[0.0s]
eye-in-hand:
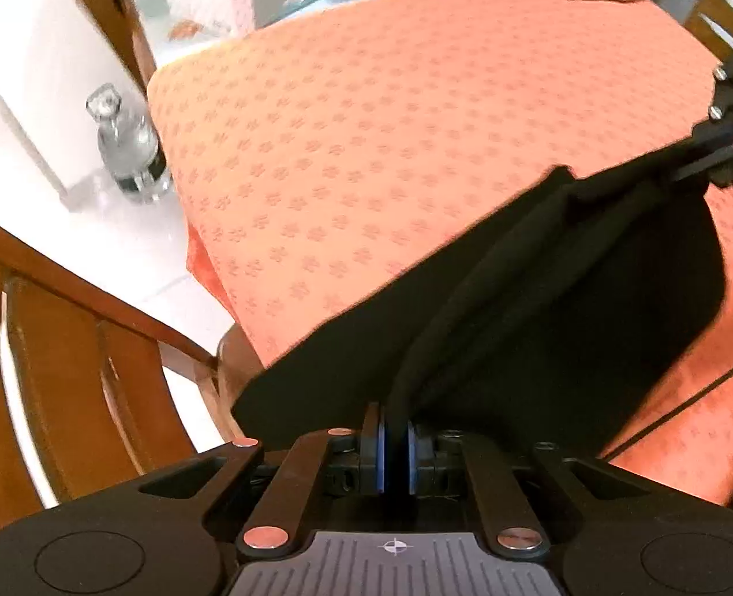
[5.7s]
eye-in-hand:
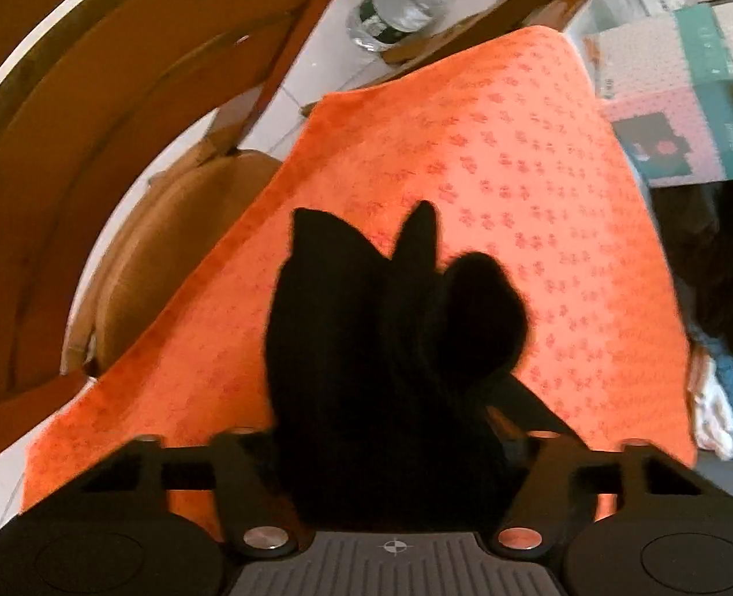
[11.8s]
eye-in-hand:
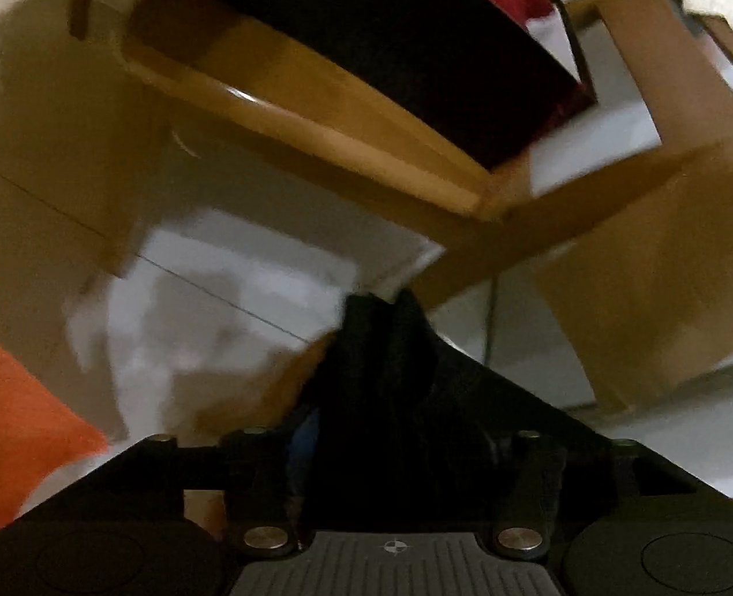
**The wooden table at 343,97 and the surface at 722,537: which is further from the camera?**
The wooden table at 343,97 is the farther one.

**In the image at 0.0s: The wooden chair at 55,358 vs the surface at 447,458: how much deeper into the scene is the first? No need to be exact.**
By about 7 inches.

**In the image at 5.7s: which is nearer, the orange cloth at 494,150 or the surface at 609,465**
I'd say the surface at 609,465.

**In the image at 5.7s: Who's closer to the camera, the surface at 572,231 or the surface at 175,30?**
That would be the surface at 175,30.

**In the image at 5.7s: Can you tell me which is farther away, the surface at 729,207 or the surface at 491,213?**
The surface at 729,207 lies farther out.

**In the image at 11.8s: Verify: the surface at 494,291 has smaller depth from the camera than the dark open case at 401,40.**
No

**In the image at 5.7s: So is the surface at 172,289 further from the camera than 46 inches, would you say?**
No

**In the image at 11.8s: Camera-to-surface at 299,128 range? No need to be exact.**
13 inches.

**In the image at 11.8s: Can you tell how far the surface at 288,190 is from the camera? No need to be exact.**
The camera is 31 inches from the surface at 288,190.

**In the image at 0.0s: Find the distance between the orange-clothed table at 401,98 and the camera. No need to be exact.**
Somewhere near 13 inches.

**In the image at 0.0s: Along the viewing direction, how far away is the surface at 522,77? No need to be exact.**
Estimated at 14 inches.

